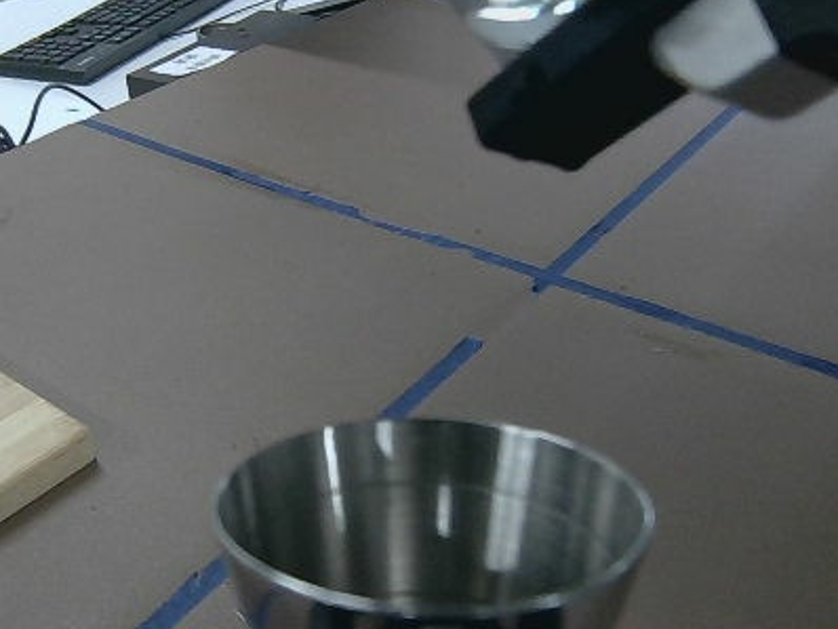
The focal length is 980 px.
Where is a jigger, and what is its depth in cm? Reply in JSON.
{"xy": [432, 571], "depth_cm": 13.3}
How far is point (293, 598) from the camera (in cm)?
9.1
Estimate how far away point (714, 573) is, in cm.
35.2
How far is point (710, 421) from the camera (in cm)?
42.2
